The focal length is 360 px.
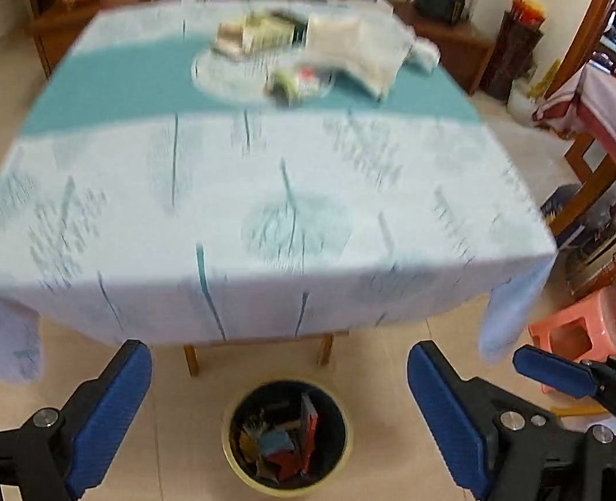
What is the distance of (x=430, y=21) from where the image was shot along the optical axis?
4.946 feet

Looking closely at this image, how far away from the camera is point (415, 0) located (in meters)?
1.57

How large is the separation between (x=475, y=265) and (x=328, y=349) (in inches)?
23.21

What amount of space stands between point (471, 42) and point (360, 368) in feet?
5.54

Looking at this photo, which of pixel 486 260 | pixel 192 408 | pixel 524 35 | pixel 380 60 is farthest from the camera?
pixel 524 35

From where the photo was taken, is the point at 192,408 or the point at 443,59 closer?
the point at 192,408

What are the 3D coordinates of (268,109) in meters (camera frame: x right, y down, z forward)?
(-0.045, -0.169, 0.406)

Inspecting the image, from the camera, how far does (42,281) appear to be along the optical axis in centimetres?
25.2

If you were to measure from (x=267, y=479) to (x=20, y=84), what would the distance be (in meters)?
2.29

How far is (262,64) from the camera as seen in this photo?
465mm

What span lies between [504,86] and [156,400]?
91.10 inches

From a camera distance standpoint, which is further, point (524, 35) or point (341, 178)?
point (524, 35)

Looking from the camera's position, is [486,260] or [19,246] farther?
[486,260]

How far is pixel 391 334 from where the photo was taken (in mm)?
981

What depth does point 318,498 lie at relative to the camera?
719mm

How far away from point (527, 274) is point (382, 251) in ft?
0.76

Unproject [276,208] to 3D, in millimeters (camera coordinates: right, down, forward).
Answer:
(-29, -38, 327)

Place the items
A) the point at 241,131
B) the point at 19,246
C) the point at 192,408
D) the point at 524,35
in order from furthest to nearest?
the point at 524,35 → the point at 192,408 → the point at 241,131 → the point at 19,246

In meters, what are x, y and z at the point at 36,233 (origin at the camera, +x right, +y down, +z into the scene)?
(-0.261, -0.017, 0.273)

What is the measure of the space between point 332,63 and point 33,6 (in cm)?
333.7

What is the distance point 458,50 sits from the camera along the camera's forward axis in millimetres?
1559

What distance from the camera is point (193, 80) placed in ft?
1.40

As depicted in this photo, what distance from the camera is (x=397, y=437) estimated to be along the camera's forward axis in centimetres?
82.6
